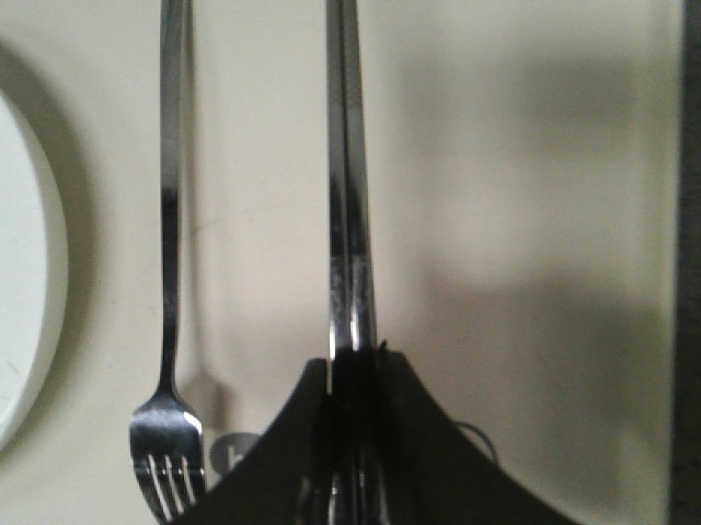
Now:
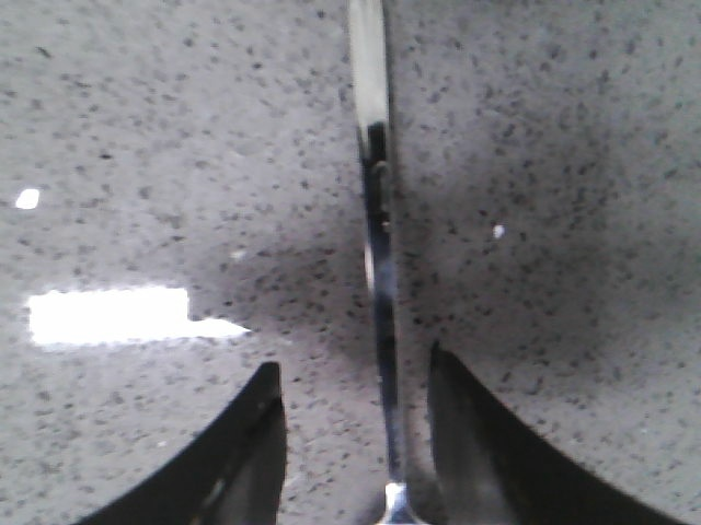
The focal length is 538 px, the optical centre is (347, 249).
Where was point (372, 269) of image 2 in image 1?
out of view
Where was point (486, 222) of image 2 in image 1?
out of view
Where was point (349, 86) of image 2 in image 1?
out of view
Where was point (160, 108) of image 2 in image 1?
out of view
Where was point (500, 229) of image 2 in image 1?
out of view
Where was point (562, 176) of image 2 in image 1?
out of view
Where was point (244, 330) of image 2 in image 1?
out of view
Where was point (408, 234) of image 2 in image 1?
out of view
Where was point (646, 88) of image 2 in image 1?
out of view
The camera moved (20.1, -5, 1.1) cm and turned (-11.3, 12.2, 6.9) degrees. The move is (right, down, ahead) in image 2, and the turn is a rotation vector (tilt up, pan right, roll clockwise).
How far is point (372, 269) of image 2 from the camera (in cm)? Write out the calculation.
Match in image 1: out of view, so can't triangulate
Depth by eye: about 15.0 cm
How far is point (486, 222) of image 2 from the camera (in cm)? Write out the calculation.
Match in image 1: out of view, so can't triangulate
Depth by eye: about 14.8 cm
